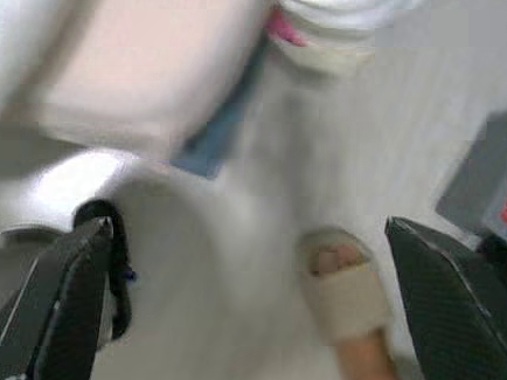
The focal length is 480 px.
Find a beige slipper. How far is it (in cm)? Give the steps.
Pixel: (348, 301)
Edge pixels: (325, 230), (358, 336)
Span in the image = sqrt((358 - 325)^2 + (336 - 230)^2) = 111 px
Actual span ≈ 15.9 cm
Depth = focal length * actual span / span in the image = 480 * 15.9 / 111 = 68.8 cm
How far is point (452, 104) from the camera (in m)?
0.758
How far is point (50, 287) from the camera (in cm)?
8.2
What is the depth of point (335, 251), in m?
0.710
